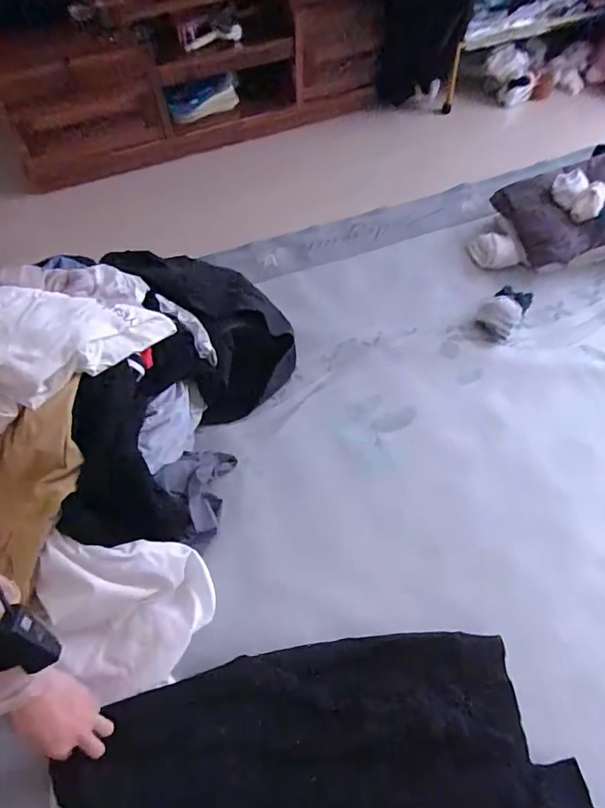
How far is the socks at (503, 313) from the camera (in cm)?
97.0
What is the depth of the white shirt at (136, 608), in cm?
68.9
